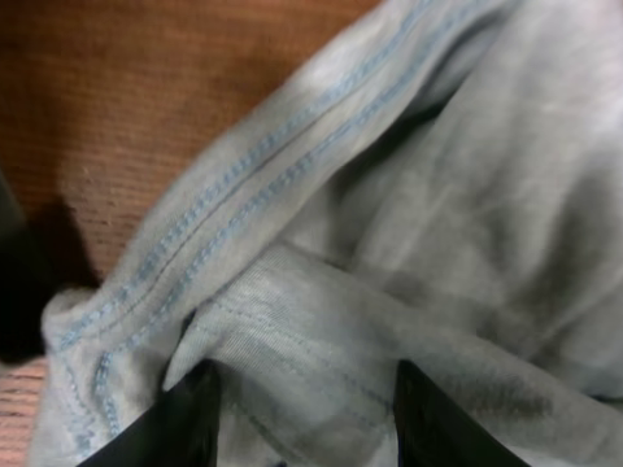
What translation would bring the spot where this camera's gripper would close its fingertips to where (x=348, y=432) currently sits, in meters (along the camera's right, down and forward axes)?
(0.010, 0.013, 0.004)

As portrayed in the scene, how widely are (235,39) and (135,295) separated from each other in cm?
5.8

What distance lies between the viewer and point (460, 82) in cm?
9.5

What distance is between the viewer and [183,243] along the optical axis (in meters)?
0.082

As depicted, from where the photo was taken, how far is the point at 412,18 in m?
0.085

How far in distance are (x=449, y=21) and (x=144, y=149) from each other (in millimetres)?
70

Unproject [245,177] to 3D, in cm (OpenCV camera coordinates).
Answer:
(-1.3, -1.1, 8.3)

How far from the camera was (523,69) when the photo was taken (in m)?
0.095

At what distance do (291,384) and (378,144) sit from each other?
0.058 meters

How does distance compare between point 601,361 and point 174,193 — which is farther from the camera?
point 601,361

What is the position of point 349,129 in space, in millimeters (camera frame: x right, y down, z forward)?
(8, -21, 86)

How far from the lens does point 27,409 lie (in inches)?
3.70

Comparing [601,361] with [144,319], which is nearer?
[144,319]

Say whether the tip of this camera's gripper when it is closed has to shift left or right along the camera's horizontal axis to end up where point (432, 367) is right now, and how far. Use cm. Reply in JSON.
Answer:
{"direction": "right", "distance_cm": 2.9}

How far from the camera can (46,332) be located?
0.263 ft

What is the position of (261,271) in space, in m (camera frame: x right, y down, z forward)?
(-0.011, 0.008, 0.092)

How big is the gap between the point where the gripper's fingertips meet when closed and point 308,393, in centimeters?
0.3

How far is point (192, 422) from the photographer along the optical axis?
0.244 feet

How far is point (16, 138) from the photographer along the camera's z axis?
0.086 metres

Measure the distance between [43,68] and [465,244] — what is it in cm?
9.9

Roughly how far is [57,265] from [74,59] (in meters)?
0.044

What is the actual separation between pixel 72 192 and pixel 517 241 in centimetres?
10.2

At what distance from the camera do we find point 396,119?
3.70 inches

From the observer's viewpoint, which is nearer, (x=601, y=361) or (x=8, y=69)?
(x=8, y=69)
